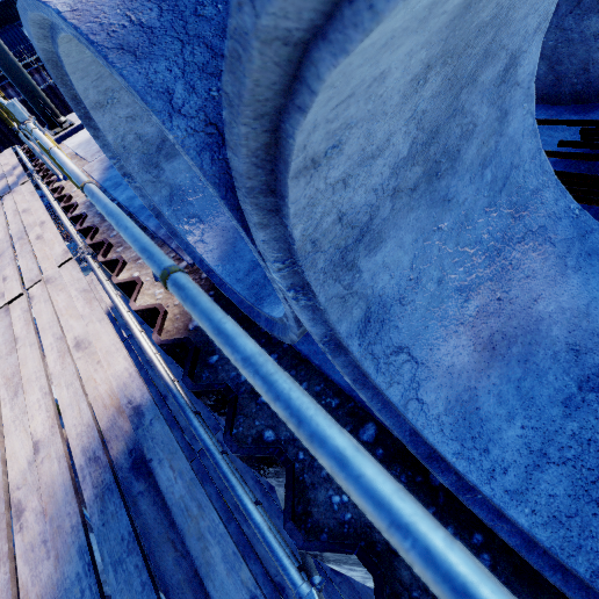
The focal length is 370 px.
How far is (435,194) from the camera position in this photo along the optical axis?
1.27 meters

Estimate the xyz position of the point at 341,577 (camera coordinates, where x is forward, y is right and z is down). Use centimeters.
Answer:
(489, 53, 343)

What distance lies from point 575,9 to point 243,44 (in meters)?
2.88

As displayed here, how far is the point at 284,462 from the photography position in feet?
5.53

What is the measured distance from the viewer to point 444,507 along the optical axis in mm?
1427

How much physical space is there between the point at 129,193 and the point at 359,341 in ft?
13.0

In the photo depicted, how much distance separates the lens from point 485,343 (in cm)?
140

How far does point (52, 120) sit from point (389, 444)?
29.4 feet

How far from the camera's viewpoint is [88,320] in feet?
10.3

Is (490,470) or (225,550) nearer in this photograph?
(490,470)

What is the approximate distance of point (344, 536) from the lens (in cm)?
148

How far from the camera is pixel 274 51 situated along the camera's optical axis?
0.43 metres

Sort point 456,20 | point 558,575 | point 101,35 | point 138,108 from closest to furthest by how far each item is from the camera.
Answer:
point 456,20 → point 101,35 → point 558,575 → point 138,108

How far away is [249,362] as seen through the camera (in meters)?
0.41

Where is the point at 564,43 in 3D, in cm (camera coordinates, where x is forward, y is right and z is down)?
(231, 175, -169)

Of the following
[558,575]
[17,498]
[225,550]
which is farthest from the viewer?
[17,498]

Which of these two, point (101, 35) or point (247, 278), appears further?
point (247, 278)

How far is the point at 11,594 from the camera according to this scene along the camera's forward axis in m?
1.88

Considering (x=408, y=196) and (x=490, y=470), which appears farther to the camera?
(x=490, y=470)

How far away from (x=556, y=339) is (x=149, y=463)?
2.03 metres

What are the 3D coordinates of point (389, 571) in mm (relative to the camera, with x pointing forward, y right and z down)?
(1374, 315, 944)

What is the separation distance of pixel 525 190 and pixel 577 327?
1.91 ft

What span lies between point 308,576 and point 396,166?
1.63m
